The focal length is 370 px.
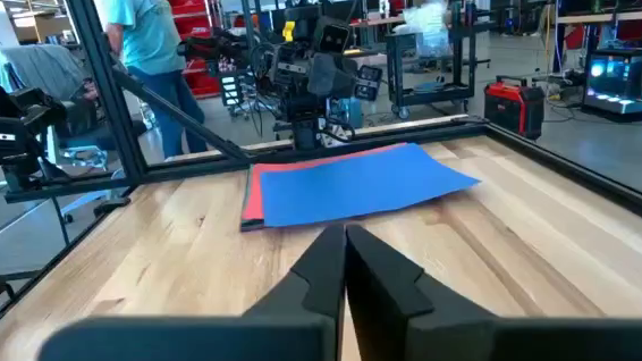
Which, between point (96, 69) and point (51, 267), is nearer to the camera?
point (51, 267)

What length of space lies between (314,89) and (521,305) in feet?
1.250

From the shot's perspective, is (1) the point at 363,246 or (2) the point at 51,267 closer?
(1) the point at 363,246

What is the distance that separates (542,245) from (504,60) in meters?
4.455

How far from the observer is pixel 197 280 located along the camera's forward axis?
1.350 feet

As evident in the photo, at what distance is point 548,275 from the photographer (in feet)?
1.146

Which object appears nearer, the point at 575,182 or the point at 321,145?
the point at 575,182

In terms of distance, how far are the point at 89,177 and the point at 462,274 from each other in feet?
2.464

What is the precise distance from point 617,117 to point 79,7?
407.5cm

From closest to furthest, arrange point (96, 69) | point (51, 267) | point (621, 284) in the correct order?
point (621, 284)
point (51, 267)
point (96, 69)

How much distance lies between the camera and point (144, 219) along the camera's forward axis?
58.6 cm

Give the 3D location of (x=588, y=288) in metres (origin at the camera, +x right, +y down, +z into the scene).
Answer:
(0.235, 0.096, 0.328)

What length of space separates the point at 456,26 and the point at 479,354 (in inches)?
151.54

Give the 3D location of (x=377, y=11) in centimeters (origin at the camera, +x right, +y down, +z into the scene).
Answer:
(54.8, -165.1, 363.0)

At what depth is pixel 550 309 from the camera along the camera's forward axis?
0.310m

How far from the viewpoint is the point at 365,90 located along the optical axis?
0.612 m

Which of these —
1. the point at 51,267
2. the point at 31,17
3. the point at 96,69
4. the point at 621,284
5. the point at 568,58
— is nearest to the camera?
the point at 621,284

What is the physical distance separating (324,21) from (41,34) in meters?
3.803

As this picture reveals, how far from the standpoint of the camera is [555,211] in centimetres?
45.5

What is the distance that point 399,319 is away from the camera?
6.1 centimetres

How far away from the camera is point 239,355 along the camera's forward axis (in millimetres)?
36

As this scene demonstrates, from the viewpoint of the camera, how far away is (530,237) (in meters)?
0.411

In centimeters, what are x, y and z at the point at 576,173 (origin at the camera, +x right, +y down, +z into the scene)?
(36.5, -1.1, 53.2)
